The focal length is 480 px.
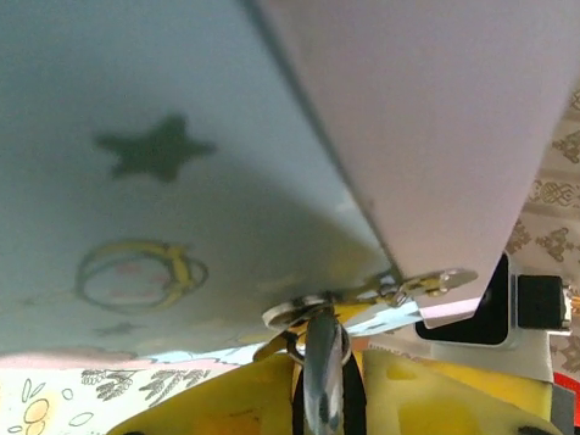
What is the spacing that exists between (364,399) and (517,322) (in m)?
0.143

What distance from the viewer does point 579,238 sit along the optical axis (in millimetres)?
620

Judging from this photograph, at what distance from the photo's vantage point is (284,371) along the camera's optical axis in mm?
83

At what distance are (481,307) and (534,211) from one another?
1.715 ft

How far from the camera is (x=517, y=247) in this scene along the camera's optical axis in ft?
2.126

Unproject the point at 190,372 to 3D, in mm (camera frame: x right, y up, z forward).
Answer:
(-50, -78, 245)

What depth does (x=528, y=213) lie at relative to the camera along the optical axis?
0.648 meters

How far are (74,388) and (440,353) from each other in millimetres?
146

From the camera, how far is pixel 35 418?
16.1cm

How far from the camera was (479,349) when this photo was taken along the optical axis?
0.195 meters

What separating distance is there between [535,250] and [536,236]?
1.9cm

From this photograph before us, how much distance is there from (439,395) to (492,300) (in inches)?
5.41

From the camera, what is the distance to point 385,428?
6.4 cm

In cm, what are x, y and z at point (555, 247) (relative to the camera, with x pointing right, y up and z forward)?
(36.5, -4.2, 62.9)

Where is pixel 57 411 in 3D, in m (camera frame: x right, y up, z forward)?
(-0.079, -0.066, 0.169)

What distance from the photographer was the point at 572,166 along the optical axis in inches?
25.04

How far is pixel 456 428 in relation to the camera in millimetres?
69

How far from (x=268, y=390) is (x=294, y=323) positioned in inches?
0.82
